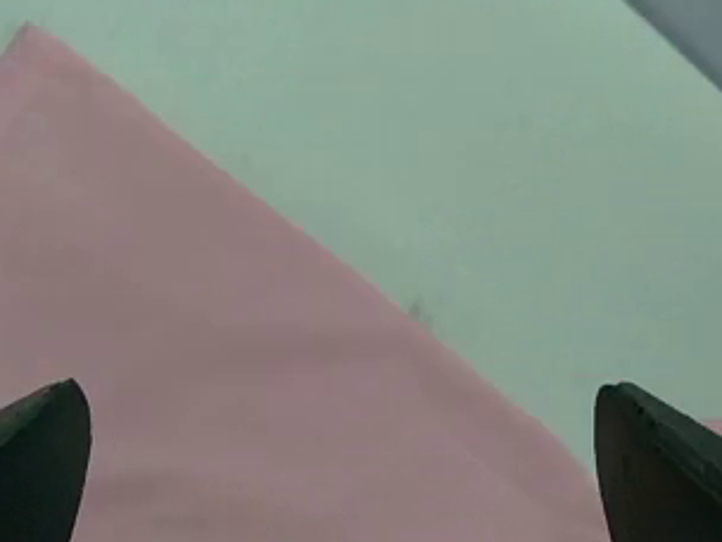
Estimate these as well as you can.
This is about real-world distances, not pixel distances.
the spot at pixel 706,459 to the spot at pixel 279,193 straight line:
33.2 cm.
range to the spot at pixel 623,8:
57.7 cm.
the spot at pixel 39,353/the spot at pixel 706,459 closer to camera:
The spot at pixel 706,459.
the spot at pixel 252,419 to the spot at pixel 60,70 dist:
16.3 cm.
